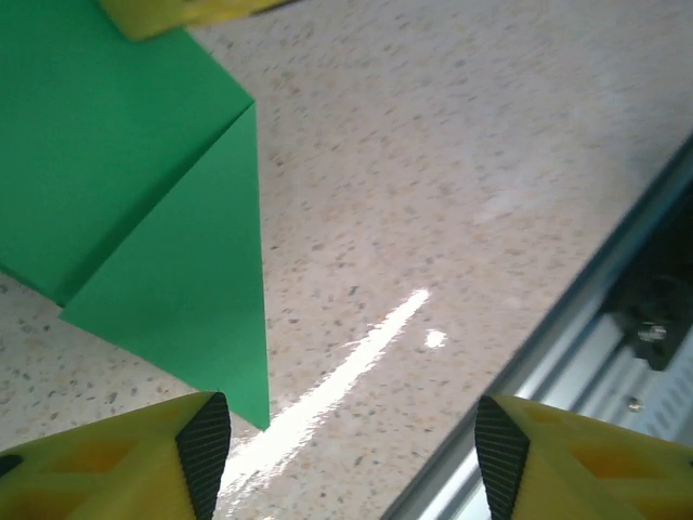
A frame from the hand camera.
> The point at (x=656, y=50) or the point at (x=280, y=147), farther from camera?
It's the point at (x=656, y=50).
> I'm wondering how far the point at (x=360, y=213) is from the point at (x=295, y=127). I need it in cm.
It comes to 5.4 centimeters.
> Tell me the distance from the viewpoint to the point at (x=459, y=300). I need it in cm.
I'd estimate 24.0 centimeters.
